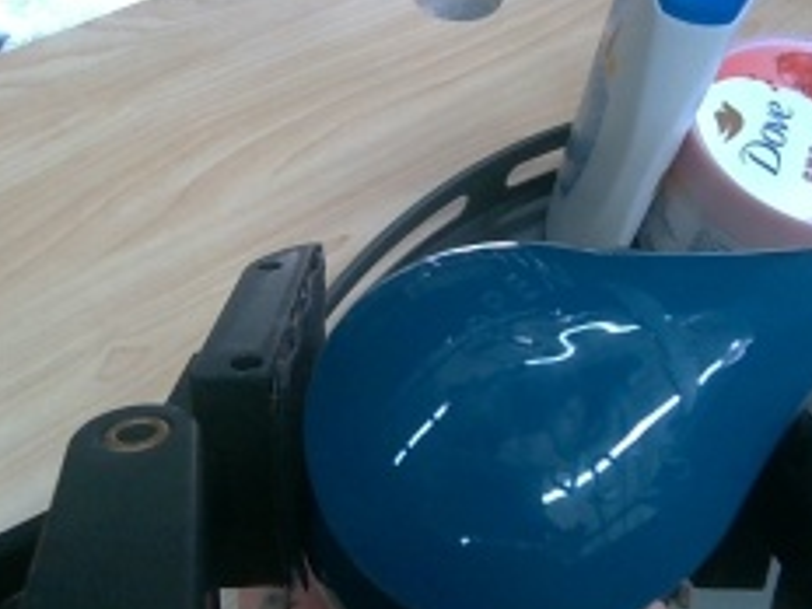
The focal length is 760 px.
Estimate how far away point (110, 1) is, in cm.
131.0
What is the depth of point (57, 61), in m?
0.374
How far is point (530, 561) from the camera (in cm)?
6.9
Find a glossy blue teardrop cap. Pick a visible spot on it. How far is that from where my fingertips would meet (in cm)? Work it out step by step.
Where the fingertips would meet: at (460, 334), depth ≈ 11.4 cm
Glossy blue teardrop cap: at (561, 390), depth ≈ 7.3 cm
Forward = object depth - fingertip depth = 7.3 - 11.4 = -4.1 cm
Right of the fingertips ≈ 0.6 cm
Down from the fingertips ≈ 0.3 cm
Distance = √(forward² + right² + down²) = √((-4.1)² + 0.6² + 0.3²) = 4.2 cm
